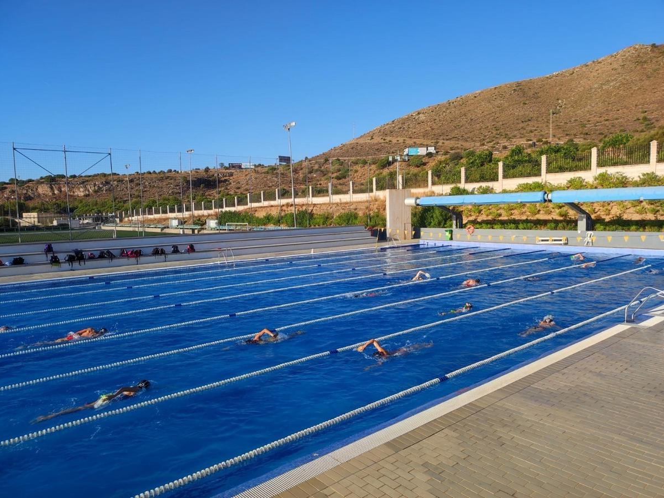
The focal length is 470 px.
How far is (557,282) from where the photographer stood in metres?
14.0

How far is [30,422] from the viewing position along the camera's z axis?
18.5 ft

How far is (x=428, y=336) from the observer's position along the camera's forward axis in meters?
8.95

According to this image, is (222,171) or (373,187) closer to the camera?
(373,187)

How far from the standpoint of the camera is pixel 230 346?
8.61 m

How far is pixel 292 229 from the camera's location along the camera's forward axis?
82.5ft

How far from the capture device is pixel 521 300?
11.7 m

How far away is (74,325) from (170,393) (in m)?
5.26

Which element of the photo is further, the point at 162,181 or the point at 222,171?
the point at 162,181

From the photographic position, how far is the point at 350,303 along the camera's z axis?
468 inches

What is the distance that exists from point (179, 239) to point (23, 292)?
8.17 m

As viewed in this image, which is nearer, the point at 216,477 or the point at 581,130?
the point at 216,477

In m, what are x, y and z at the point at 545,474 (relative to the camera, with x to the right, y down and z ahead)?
(1.61, 1.70, 3.54)

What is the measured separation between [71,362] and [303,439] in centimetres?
490

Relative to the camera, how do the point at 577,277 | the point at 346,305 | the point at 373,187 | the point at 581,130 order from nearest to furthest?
the point at 346,305 → the point at 577,277 → the point at 373,187 → the point at 581,130

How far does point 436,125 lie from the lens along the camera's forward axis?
7381cm

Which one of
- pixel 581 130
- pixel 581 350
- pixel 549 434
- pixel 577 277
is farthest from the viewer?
pixel 581 130

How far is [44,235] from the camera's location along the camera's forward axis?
22.3 meters

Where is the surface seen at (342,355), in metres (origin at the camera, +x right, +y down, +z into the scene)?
(0.17, 1.82, 8.00)

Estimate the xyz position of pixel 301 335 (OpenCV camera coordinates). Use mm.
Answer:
(-607, 1694, 9234)

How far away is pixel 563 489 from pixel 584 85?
75157 millimetres

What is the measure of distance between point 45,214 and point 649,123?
52.8 metres

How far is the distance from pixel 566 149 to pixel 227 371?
3928 cm
